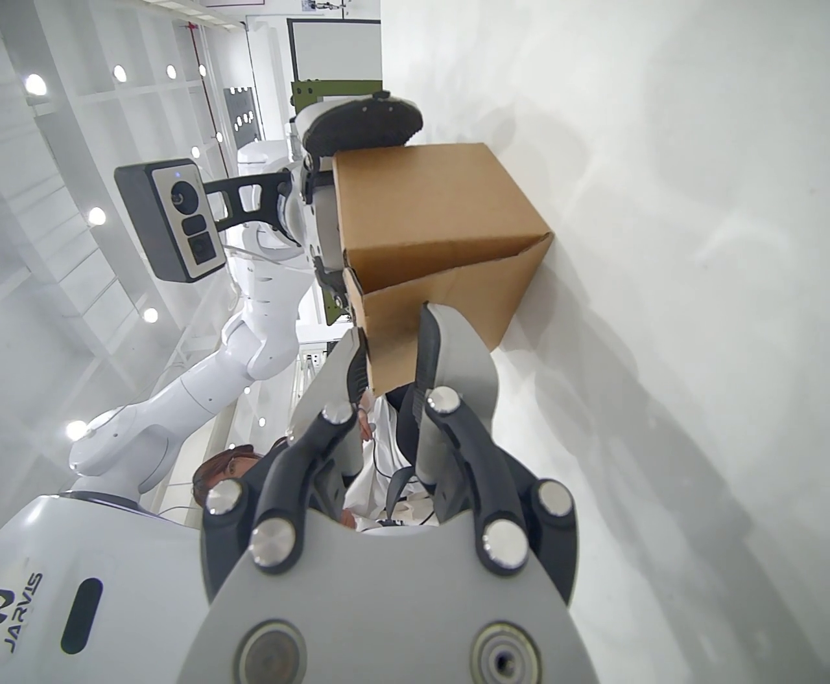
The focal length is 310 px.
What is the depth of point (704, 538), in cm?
6.4
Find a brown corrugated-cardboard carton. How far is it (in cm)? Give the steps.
Location: (433, 221)
Endpoints: (344, 275), (544, 254)
Size in pixels = √((544 - 344)² + (275 - 254)²) = 201 px
Real size ≈ 7.7 cm
Distance = focal length × real size / size in pixels = 310 × 7.7 / 201 = 11.9 cm
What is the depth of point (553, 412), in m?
0.126
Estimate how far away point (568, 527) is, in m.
0.060
